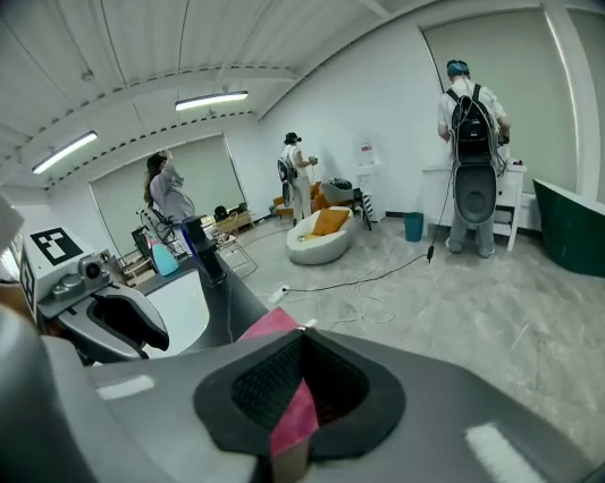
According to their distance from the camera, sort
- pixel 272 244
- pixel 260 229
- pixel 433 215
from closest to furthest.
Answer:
pixel 433 215 → pixel 272 244 → pixel 260 229

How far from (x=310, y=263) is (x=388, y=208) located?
5.711 ft

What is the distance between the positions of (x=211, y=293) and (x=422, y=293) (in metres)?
1.40

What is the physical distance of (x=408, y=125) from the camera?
1877 mm

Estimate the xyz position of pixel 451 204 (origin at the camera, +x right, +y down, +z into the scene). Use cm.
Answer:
(155.8, -39.4, 146.4)

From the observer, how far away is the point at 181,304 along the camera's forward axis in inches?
16.70

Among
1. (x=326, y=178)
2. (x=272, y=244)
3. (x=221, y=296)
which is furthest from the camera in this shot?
(x=326, y=178)

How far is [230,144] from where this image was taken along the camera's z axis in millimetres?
4076

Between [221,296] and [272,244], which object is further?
[272,244]

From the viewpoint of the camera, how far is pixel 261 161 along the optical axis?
15.104 ft

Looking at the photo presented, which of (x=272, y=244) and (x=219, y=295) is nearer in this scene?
(x=219, y=295)

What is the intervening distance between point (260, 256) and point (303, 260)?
36.46 inches

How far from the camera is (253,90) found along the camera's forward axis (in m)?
2.92

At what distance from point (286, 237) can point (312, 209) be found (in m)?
0.75

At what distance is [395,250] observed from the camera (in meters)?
1.79

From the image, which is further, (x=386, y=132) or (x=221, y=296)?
(x=386, y=132)

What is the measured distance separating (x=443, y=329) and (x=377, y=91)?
2939mm

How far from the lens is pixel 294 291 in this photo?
1637mm

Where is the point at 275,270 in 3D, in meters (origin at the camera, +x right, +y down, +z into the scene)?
(-0.342, 0.363, 2.122)

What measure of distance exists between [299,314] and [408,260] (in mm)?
1175

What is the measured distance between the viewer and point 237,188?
4517mm

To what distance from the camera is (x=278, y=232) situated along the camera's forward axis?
3493 mm

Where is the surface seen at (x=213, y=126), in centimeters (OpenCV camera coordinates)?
(-227.6, -299.1, 369.2)
